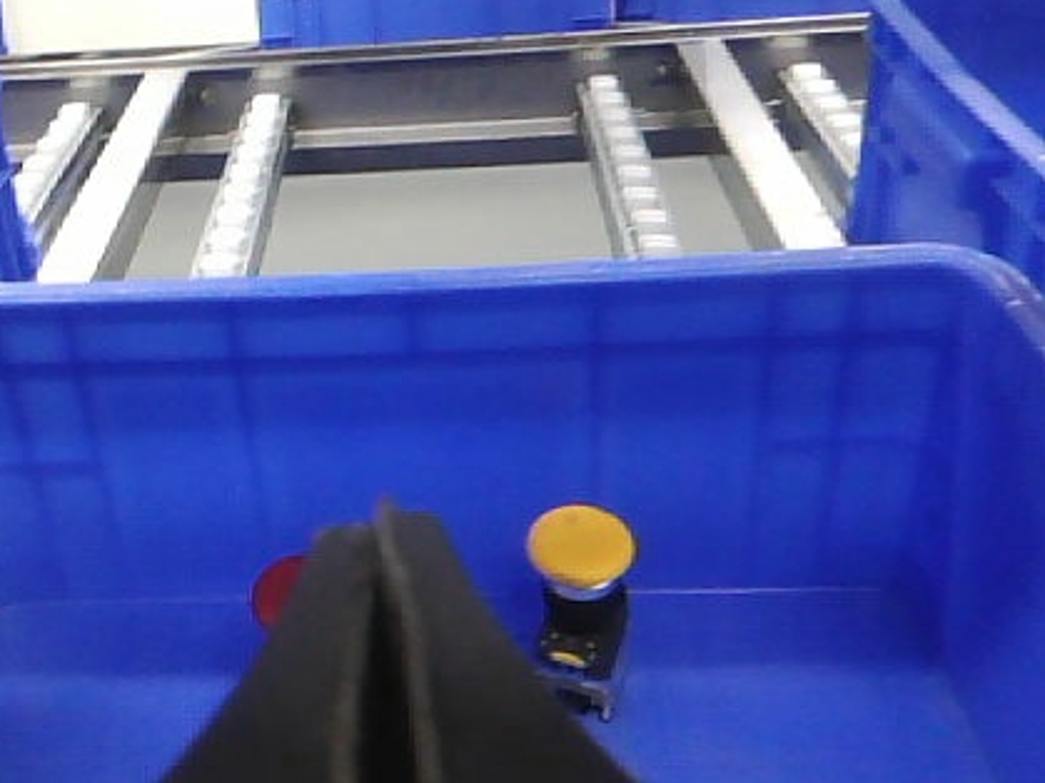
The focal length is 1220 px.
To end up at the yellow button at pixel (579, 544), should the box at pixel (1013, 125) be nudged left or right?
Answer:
left
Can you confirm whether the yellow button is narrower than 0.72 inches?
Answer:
no
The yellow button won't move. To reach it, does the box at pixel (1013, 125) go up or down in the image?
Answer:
down
